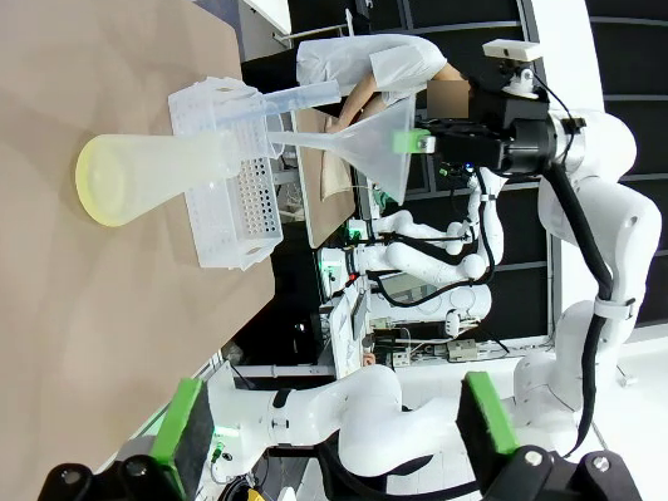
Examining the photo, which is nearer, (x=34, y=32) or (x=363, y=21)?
(x=34, y=32)

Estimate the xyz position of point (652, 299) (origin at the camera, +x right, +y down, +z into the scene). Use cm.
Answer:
(371.1, 55.3, 437.7)

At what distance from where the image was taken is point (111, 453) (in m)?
0.414

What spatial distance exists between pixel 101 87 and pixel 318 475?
11.050 ft

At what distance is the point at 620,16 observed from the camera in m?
3.767

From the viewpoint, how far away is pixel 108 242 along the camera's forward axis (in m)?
0.468

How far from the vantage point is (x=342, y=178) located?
251.4 centimetres

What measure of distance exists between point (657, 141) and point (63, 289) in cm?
538.4

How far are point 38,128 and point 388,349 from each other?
4.272 metres

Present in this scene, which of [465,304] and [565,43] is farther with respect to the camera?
[565,43]

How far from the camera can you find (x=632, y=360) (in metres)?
3.991

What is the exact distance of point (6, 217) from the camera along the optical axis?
12.76 inches

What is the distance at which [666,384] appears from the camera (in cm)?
343.9

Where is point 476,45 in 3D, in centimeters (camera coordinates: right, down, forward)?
(160.5, -232.3, 462.6)

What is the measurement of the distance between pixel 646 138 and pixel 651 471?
340.1cm

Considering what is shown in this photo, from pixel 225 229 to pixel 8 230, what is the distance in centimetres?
39.0

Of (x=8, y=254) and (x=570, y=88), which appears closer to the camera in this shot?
(x=8, y=254)

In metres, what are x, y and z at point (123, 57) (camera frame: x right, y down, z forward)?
(-0.270, -0.249, 0.506)

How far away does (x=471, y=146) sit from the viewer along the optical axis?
415 millimetres

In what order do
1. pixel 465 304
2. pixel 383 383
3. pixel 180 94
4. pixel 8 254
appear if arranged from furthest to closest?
pixel 465 304 → pixel 383 383 → pixel 180 94 → pixel 8 254

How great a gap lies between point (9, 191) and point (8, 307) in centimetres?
10.1

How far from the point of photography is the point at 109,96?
1.574ft

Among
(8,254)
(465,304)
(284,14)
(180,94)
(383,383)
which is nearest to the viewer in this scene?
(8,254)
